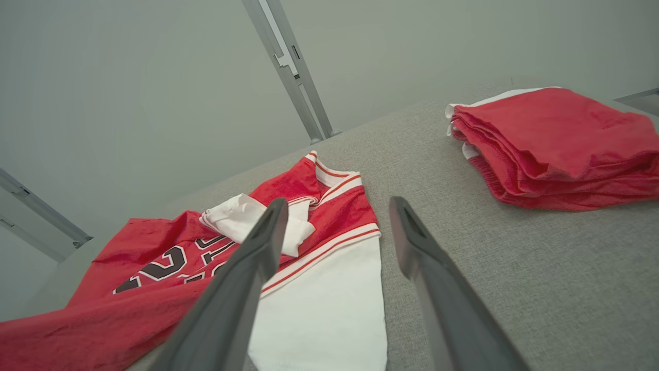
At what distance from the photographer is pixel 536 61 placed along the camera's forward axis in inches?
26.04

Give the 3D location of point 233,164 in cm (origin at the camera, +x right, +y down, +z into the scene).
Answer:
(-31.4, -6.9, 84.0)

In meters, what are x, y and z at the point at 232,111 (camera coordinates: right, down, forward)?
(-0.280, -0.218, 0.739)

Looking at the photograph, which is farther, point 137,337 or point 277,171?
point 277,171

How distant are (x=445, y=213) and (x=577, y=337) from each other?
124 mm

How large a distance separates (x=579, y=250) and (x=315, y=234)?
0.702ft

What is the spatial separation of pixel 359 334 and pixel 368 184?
0.560 ft

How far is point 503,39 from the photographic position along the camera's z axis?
635 mm

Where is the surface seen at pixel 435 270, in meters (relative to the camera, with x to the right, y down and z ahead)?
(0.031, 0.024, 0.073)

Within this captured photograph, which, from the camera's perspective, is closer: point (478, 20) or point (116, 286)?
point (116, 286)

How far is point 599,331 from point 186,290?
32.5cm

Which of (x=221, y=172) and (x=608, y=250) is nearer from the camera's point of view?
(x=608, y=250)

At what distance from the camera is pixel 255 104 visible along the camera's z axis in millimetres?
735

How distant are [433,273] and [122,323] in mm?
312

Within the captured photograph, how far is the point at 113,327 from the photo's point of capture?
0.797 feet

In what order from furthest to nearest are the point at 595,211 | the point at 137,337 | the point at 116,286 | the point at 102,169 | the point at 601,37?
the point at 102,169, the point at 601,37, the point at 116,286, the point at 137,337, the point at 595,211

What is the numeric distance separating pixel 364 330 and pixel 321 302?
44 millimetres

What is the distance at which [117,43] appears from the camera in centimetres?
61.5

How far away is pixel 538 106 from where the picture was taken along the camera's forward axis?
258 millimetres

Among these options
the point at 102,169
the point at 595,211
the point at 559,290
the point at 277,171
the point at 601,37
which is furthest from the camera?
the point at 102,169

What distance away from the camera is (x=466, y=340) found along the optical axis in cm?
5.6

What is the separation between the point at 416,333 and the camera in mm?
182

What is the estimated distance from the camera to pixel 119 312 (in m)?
0.243
